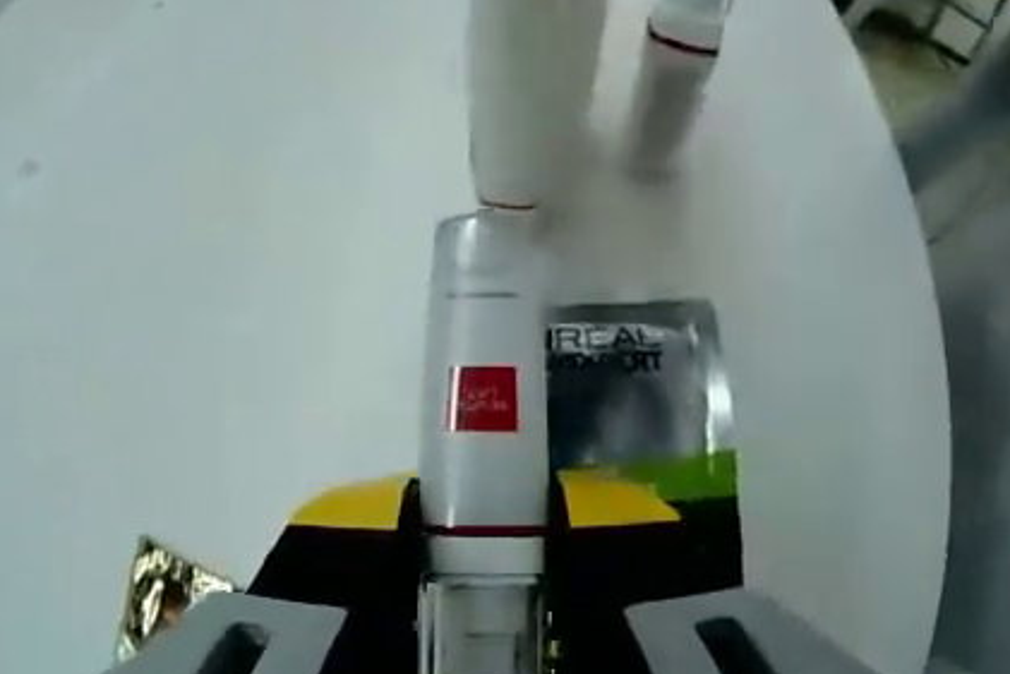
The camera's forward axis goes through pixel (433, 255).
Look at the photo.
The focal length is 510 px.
[request] Please state where the small white bottle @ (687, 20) is relative to the camera as three numbers (x, y, z) in centimeters, using axes x right, y down, z forward.
[reply] (7.7, -8.5, 15.2)
[request] What is the 3D position of the small red square label relative to the camera, given as x, y, z in centimeters with axes x right, y down, z forward?
[reply] (0.4, 2.9, 11.2)
